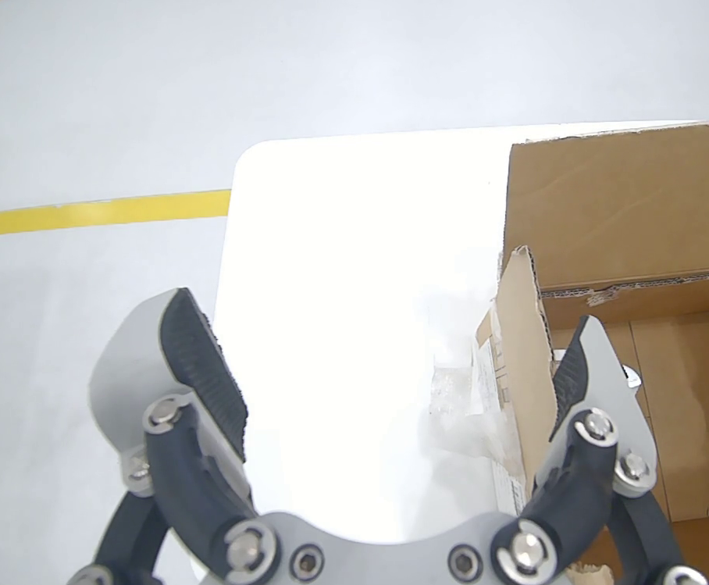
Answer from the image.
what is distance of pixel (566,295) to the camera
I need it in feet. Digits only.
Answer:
1.0
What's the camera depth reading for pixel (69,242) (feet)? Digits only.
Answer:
4.5
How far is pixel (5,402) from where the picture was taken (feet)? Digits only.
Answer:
4.0
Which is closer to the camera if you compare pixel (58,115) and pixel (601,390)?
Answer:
pixel (601,390)
